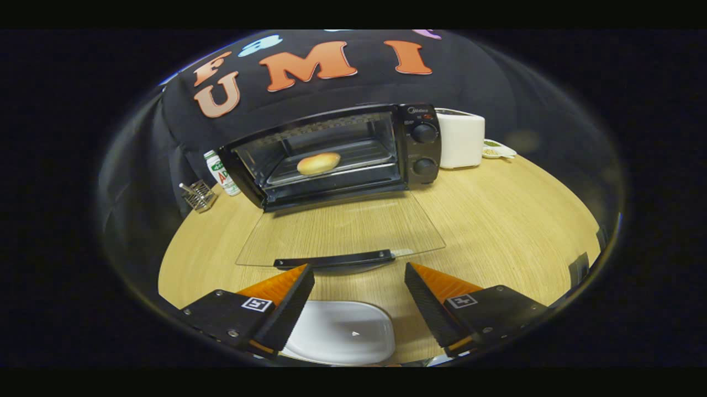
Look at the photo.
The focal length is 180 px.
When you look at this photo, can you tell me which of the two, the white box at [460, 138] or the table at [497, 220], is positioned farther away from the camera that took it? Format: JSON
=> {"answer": "white box"}
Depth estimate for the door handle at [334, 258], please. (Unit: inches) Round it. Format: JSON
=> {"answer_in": 8}
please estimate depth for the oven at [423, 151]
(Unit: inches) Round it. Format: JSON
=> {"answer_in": 10}
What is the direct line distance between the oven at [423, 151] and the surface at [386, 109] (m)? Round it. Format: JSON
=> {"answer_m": 0.09}
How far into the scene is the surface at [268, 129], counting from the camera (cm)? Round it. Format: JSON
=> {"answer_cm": 22}
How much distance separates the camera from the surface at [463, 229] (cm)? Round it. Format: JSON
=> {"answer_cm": 23}
